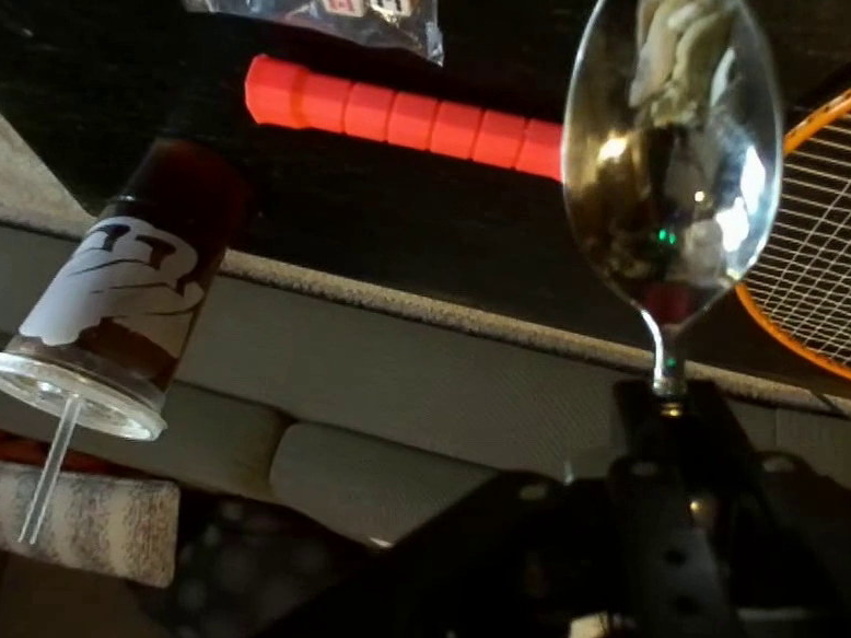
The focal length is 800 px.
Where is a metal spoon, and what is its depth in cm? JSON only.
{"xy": [673, 175], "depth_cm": 16.0}
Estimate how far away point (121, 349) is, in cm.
37.9
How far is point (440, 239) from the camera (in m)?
0.475
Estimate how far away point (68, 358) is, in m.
0.368
